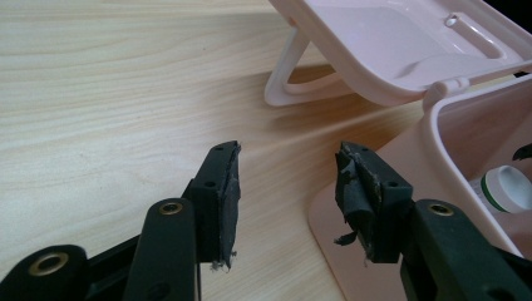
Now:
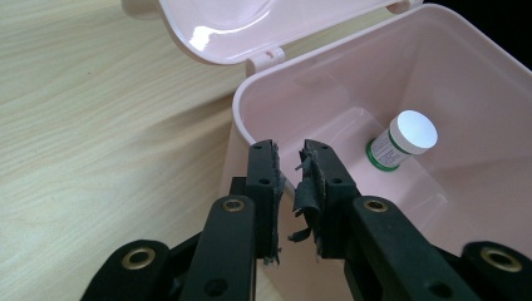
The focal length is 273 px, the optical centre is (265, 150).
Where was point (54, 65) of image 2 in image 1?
[174, 34]
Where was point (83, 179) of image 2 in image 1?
[191, 149]
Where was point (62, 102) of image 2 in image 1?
[178, 69]
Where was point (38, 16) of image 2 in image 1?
out of view
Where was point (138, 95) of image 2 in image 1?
[246, 81]
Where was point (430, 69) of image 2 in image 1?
out of view
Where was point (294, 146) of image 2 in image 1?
hidden
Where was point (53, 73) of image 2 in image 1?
[173, 41]
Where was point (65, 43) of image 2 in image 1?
[186, 15]
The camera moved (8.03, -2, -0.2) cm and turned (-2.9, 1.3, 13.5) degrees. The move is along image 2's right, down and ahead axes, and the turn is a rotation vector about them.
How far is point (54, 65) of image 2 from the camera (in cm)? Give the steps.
In image 1: (174, 34)
Lens distortion: small
Corrected for the turn = (174, 34) rotated by (2.9, -1.3, -13.5) degrees = (138, 43)
Shift in x = 138 - 54 = 84 px
Pixels from centre = 138 - 265 = -127 px
Depth = (focal length × move right - pixels from centre × move ahead) / shift = (273 × 8.03 - (-127) × (-0.2)) / 84 = (2192.19 - 25.4) / 84 = 2166.79 / 84 = 25.8 cm
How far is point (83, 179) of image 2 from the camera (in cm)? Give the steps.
In image 1: (191, 149)
Lens distortion: small
Corrected for the turn = (191, 149) rotated by (2.9, -1.3, -13.5) degrees = (185, 153)
Shift in x = 185 - 83 = 102 px
Pixels from centre = 185 - 265 = -80 px
Depth = (focal length × move right - pixels from centre × move ahead) / shift = (273 × 8.03 - (-80) × (-0.2)) / 102 = (2192.19 - 16) / 102 = 2176.19 / 102 = 21.3 cm
